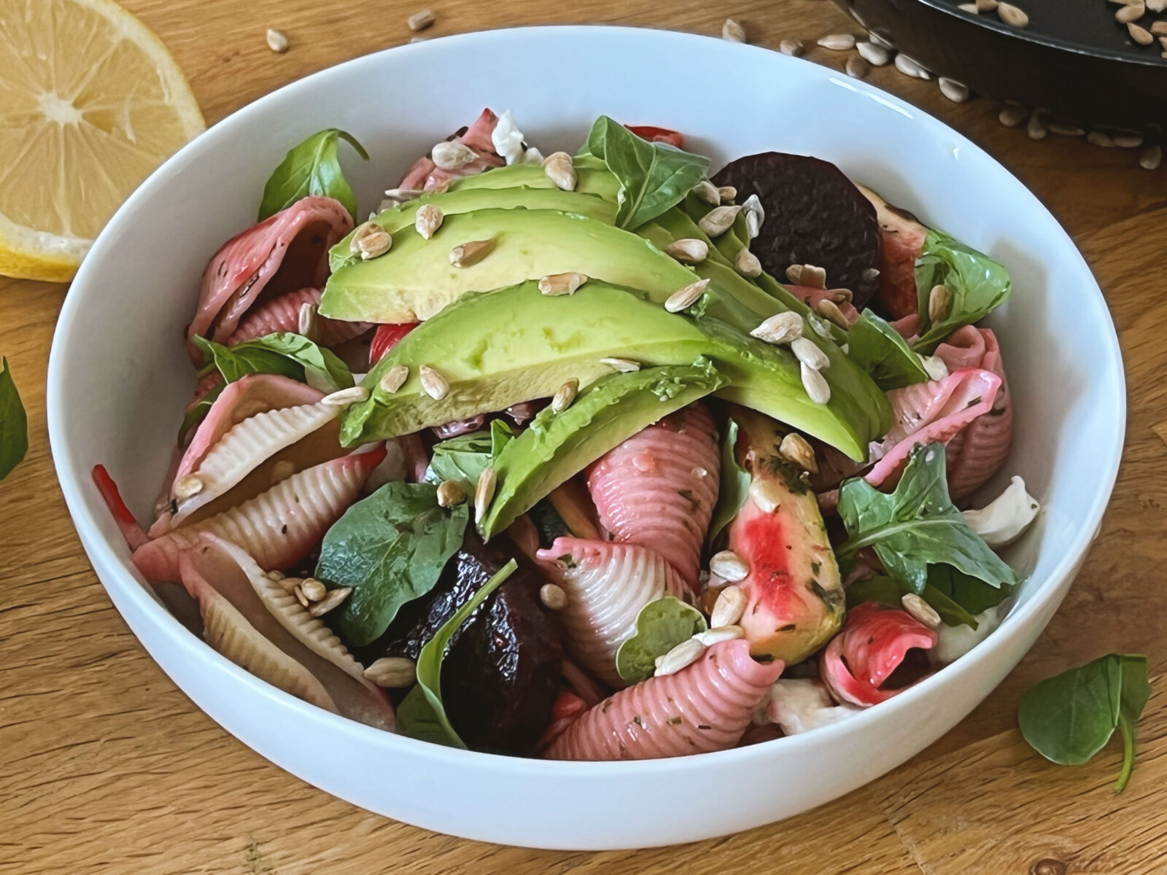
For the dark red beetroot slice @ (809, 219) and the roasted beet slice @ (486, 649), which is farther from the camera?
The dark red beetroot slice
Distance of the avocado slice @ (575, 345) from the lens?
33.1 centimetres
Is point (841, 259) out past 70 centimetres from the camera? True or false?
False
Is point (467, 582) in excess of 50 centimetres from the lens? True or false?
False
How far does point (497, 251) lie from the point of view of this shot?
34.8 centimetres
